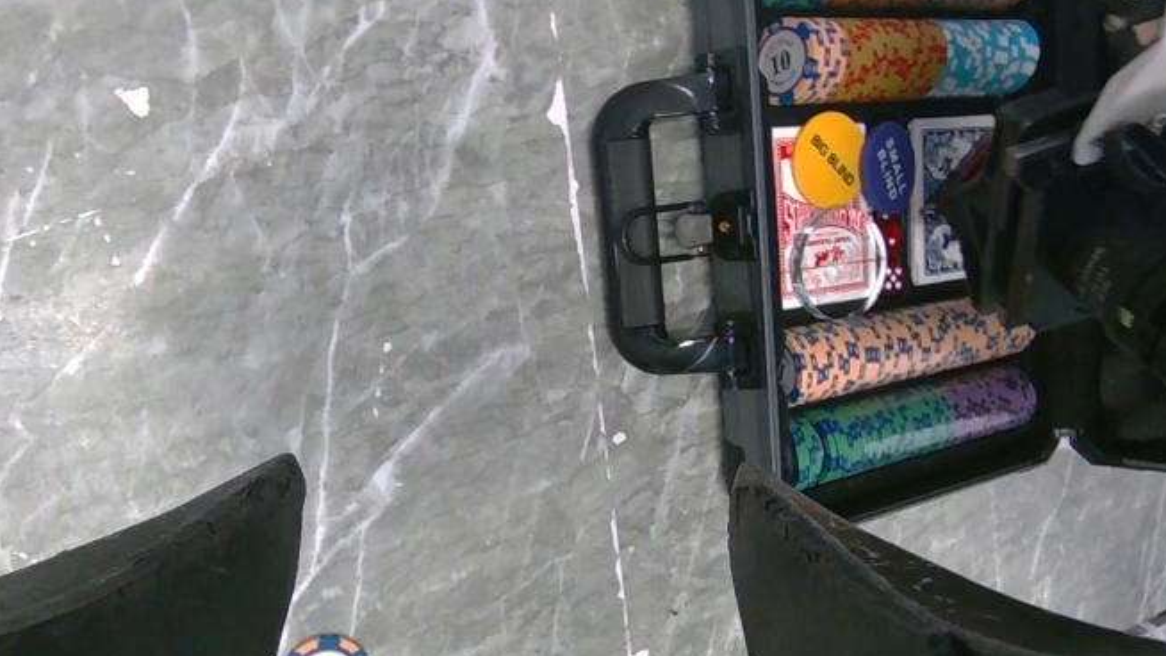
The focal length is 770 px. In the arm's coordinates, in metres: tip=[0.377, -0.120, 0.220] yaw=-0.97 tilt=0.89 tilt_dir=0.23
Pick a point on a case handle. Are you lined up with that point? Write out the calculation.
Case handle: at (651, 102)
Where the gripper would land if it went straight down: (342, 391)
Gap right in the image: about 0.133 m
Gap up in the image: about 0.131 m
Image right, in the arm's axes = (cos(yaw), sin(yaw)) = (cos(-0.97), sin(-0.97)) = (0.565, -0.825)
Image up, in the arm's axes = (-sin(yaw), cos(yaw)) = (0.825, 0.565)
Move = gap right * image right + gap up * image up = 0.133 * (0.565, -0.825) + 0.131 * (0.825, 0.565) = (0.183, -0.036) m
Target = tip + move = (0.377, -0.120) + (0.183, -0.036) = (0.560, -0.156) m
Distance to move = sqrt(0.183^2 + (-0.036)^2) = 0.187 m
Lined up (within 0.02 m)? 0.187 >= 0.02, so no
